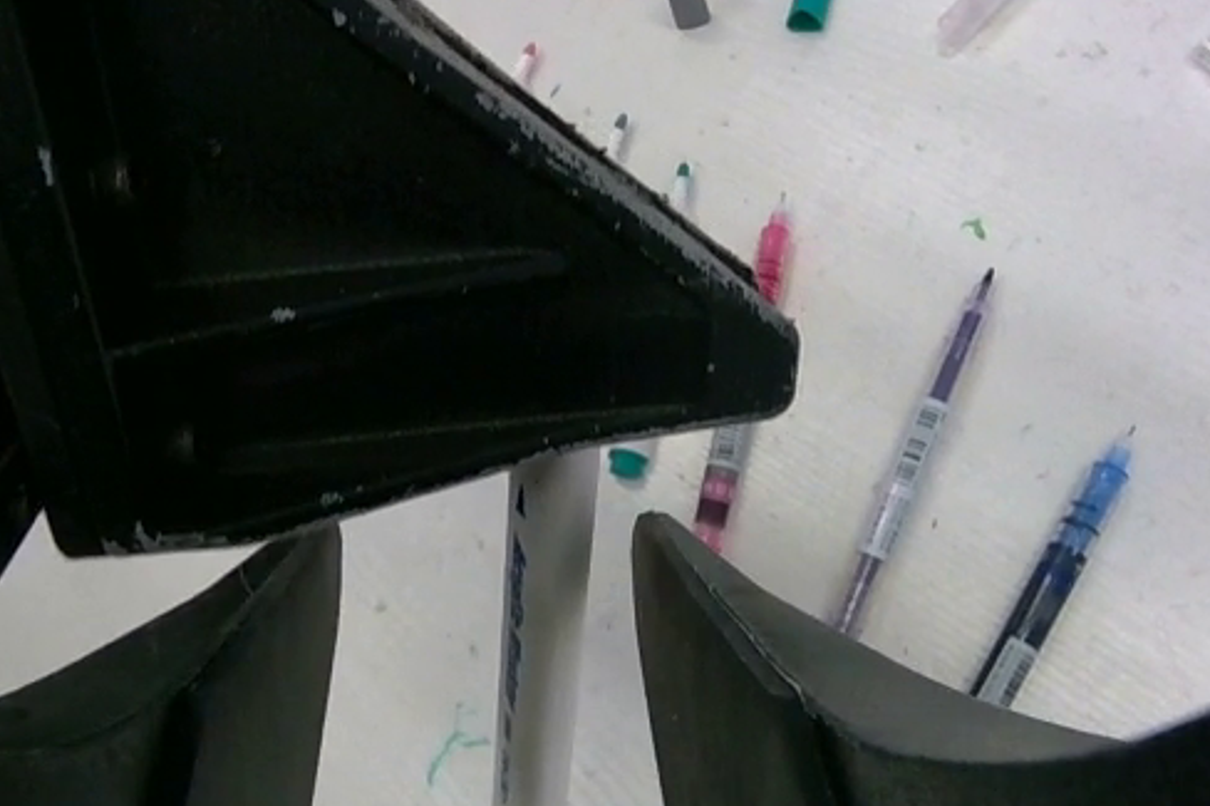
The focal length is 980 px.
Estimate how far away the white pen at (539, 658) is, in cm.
14.9
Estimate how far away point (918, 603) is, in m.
0.266
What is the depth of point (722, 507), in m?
0.289
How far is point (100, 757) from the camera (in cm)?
6.1
